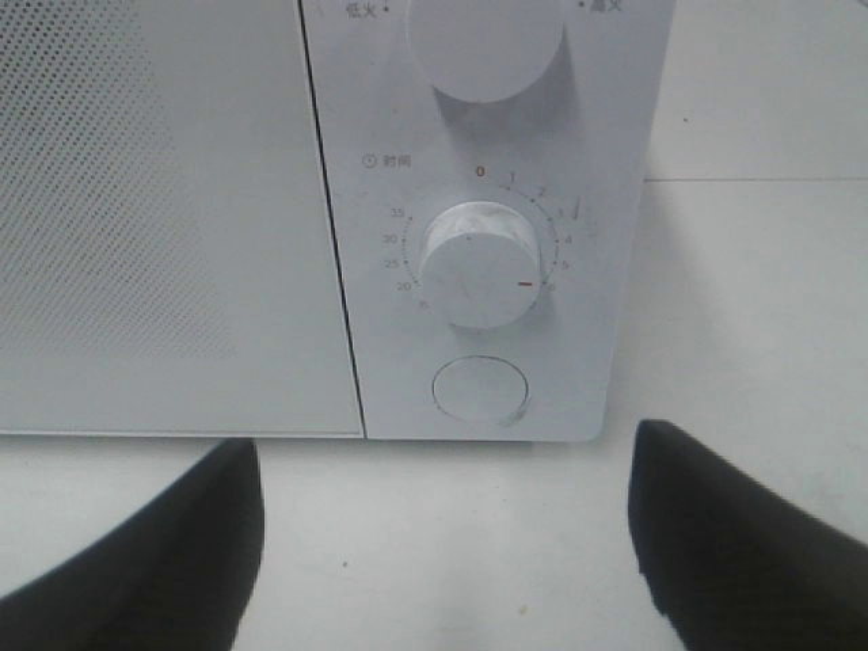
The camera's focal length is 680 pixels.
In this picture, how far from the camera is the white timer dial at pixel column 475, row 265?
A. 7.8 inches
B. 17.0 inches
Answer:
A.
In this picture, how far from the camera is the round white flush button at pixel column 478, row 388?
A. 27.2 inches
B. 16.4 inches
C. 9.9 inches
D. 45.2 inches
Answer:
C.
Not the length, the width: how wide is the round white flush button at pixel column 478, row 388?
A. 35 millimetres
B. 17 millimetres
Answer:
A.
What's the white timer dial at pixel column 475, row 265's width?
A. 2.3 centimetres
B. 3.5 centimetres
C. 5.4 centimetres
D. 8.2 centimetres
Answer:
B.
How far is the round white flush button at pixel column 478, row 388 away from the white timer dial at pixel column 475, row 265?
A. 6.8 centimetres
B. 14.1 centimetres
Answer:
A.
